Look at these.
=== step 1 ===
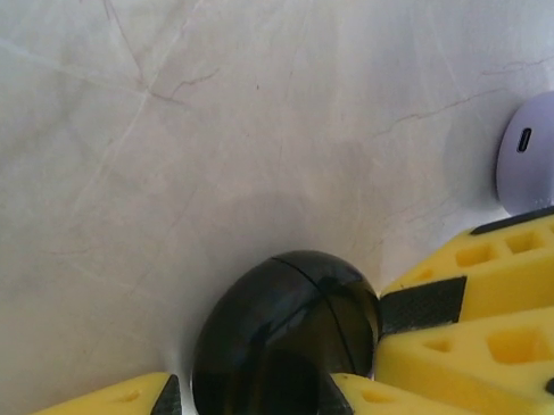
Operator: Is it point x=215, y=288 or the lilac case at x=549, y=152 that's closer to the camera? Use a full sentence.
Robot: Comparing point x=215, y=288 with the lilac case at x=549, y=152, the nearer to the camera is point x=215, y=288.
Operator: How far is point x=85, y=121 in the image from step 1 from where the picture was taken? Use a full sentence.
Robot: The z-distance from the camera to point x=85, y=121 in the image from step 1 is 71 millimeters.
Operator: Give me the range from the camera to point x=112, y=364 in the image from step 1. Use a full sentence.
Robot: From the lens, point x=112, y=364 in the image from step 1 is about 83 millimeters away.
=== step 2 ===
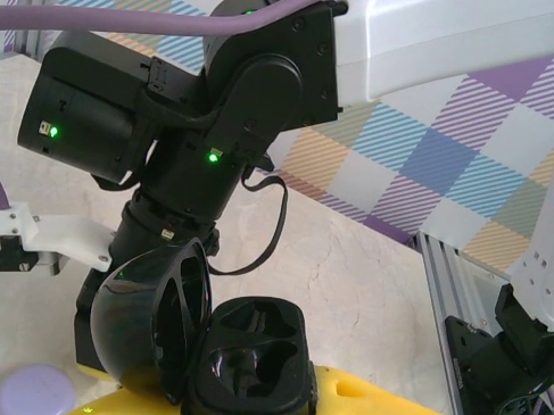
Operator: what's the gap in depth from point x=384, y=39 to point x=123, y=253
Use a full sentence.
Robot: Behind point x=384, y=39, at a greater camera distance, sits point x=123, y=253, by 44 millimeters.
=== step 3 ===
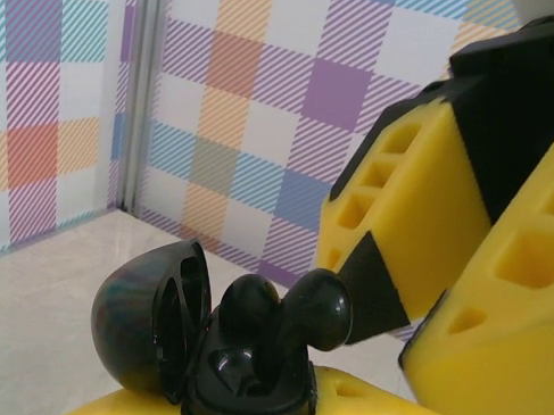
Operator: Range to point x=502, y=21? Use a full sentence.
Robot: The distance between the lens and point x=502, y=21 is 581 millimeters.
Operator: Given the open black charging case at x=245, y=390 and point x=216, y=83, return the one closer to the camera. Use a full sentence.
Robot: Of the open black charging case at x=245, y=390 and point x=216, y=83, the one in front from the camera's view is the open black charging case at x=245, y=390.
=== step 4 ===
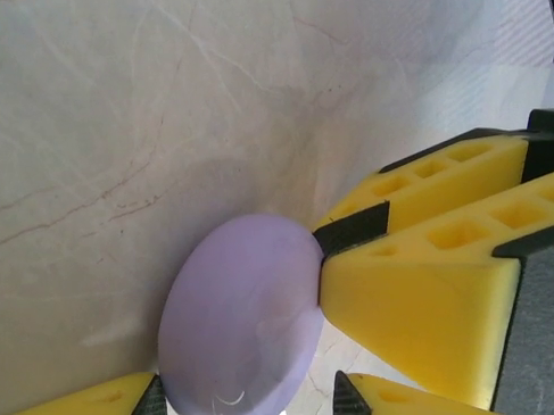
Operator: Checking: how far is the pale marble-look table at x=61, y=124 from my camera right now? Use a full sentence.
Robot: Seen from the camera, the pale marble-look table at x=61, y=124 lies at a depth of 65 millimeters.
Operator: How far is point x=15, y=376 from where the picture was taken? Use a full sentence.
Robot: Looking through the camera, point x=15, y=376 is about 67 millimeters away.
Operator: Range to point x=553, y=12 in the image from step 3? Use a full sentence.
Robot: The distance between the camera and point x=553, y=12 in the image from step 3 comes out to 126 millimeters.
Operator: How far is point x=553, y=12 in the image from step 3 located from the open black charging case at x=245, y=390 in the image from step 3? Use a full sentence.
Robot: The distance of point x=553, y=12 in the image from step 3 from the open black charging case at x=245, y=390 in the image from step 3 is about 126 millimeters.
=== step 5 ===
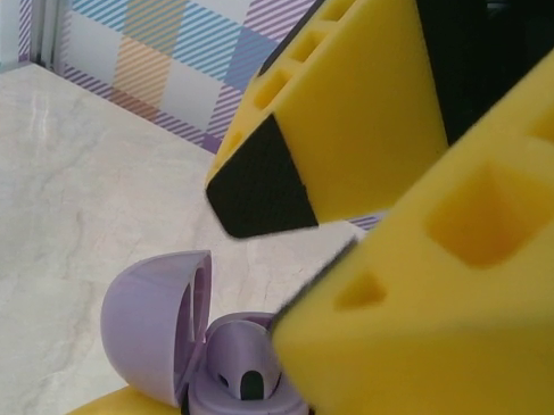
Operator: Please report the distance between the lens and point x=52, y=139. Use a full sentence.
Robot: From where the picture was taken, point x=52, y=139 is about 532 millimeters away.
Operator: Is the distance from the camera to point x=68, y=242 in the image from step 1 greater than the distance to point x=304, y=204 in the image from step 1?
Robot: no
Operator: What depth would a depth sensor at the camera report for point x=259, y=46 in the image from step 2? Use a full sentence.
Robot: Point x=259, y=46 in the image from step 2 sits 213 millimeters from the camera.
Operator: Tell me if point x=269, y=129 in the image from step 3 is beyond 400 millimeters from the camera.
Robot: yes
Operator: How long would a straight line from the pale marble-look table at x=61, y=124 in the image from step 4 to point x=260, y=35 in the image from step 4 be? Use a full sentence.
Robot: Measured in 3D, the distance from the pale marble-look table at x=61, y=124 in the image from step 4 to point x=260, y=35 in the image from step 4 is 50 millimeters.
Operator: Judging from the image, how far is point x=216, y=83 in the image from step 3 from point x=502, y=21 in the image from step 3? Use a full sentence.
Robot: Point x=502, y=21 in the image from step 3 lies at a distance from point x=216, y=83 in the image from step 3 of about 417 millimeters.
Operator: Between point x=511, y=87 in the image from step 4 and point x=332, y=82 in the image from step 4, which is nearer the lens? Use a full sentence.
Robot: Comparing how far point x=332, y=82 in the image from step 4 and point x=511, y=87 in the image from step 4 are from the camera, the nearer is point x=332, y=82 in the image from step 4.
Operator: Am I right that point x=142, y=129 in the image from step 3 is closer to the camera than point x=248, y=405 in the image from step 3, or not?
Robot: no
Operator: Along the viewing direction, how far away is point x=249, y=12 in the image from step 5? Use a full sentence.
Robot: Point x=249, y=12 in the image from step 5 has a depth from the camera of 630 millimeters.
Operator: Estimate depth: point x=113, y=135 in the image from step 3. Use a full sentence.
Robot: The photo places point x=113, y=135 in the image from step 3 at a depth of 789 millimeters.
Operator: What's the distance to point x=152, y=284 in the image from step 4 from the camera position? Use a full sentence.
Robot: Point x=152, y=284 in the image from step 4 is at a depth of 87 millimeters.
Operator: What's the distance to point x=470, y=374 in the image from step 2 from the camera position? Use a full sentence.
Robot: The photo places point x=470, y=374 in the image from step 2 at a depth of 509 millimeters.
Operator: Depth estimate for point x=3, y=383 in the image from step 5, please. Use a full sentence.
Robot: Point x=3, y=383 in the image from step 5 lies at roughly 293 millimeters from the camera.
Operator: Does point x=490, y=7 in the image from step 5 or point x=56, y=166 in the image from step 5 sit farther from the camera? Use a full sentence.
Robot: Of point x=490, y=7 in the image from step 5 and point x=56, y=166 in the image from step 5, the one sitting further away is point x=56, y=166 in the image from step 5.
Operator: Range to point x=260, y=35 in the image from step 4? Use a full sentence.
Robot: Point x=260, y=35 in the image from step 4 is at a depth of 97 millimeters.
